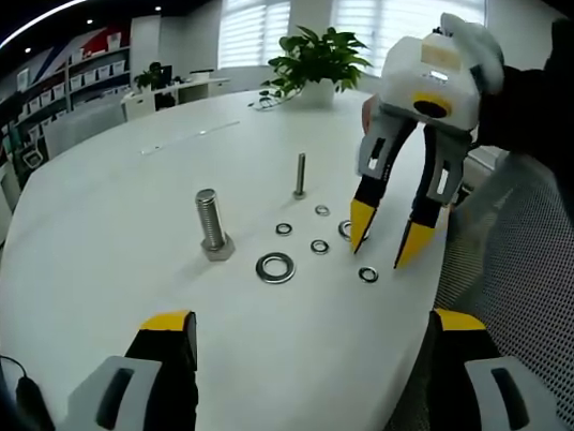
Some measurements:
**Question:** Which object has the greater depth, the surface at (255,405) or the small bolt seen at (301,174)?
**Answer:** The small bolt seen at (301,174), I'd say.

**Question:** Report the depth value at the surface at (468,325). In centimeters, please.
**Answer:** Roughly 6.7 centimeters.

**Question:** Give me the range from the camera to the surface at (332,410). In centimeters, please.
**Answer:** 10.7 centimeters, roughly.

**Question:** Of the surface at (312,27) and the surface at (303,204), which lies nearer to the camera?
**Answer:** Should be the surface at (303,204).

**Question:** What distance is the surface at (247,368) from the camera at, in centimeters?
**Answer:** Its depth is about 13.2 centimeters.

